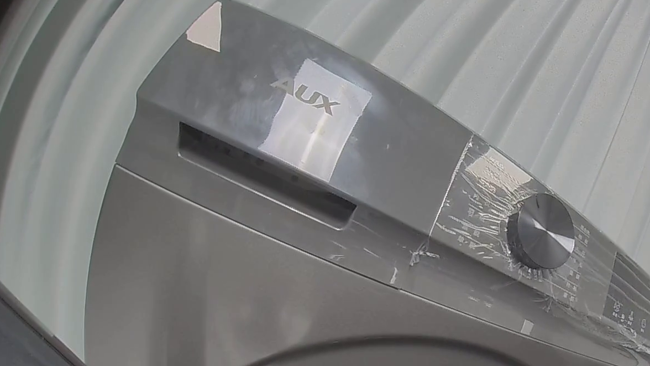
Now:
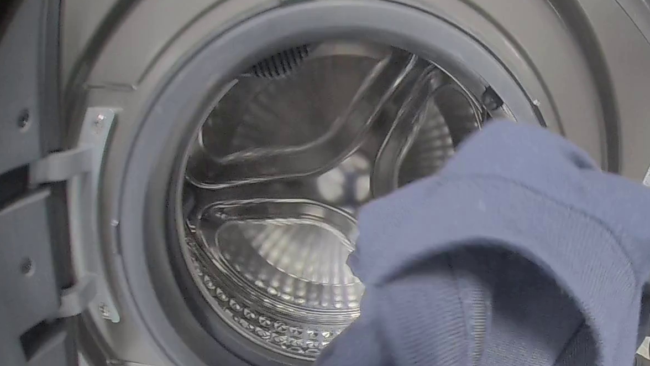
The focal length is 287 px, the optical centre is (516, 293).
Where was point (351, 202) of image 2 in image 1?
out of view
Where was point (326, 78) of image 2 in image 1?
hidden
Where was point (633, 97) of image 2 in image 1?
out of view
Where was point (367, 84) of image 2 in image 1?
hidden
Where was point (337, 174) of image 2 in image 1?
out of view
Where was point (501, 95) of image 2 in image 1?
out of view
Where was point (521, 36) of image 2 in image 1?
out of view
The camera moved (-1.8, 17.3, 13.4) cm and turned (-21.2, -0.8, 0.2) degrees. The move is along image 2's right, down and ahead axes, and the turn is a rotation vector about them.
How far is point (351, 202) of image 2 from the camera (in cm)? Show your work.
In image 1: out of view, so can't triangulate
Depth ≈ 39.2 cm
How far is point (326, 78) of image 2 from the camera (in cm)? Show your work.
In image 1: hidden, so can't triangulate
Depth ≈ 28.5 cm
